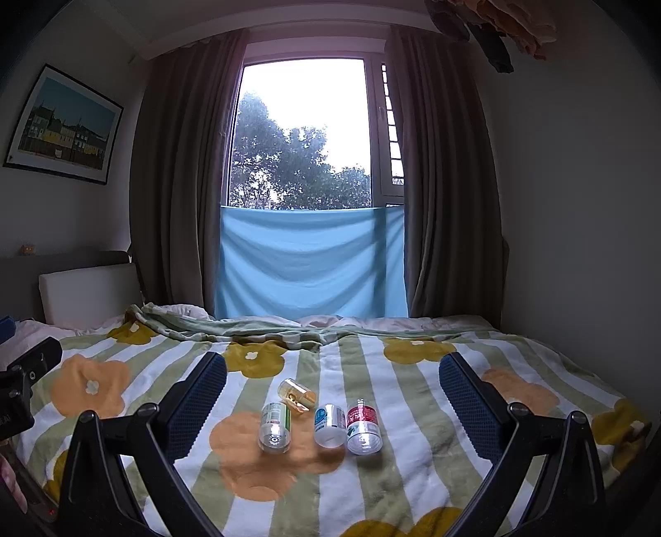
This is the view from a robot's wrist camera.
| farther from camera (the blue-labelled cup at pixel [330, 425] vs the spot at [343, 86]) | the spot at [343, 86] |
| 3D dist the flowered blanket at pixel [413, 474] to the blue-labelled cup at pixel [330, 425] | 17.8 cm |
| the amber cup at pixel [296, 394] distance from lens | 53.7 cm |
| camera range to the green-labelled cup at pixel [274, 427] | 40.5 cm |
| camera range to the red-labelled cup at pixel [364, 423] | 40.4 cm |
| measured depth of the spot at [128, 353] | 60.5 cm |
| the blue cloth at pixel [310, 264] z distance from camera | 137.6 cm |
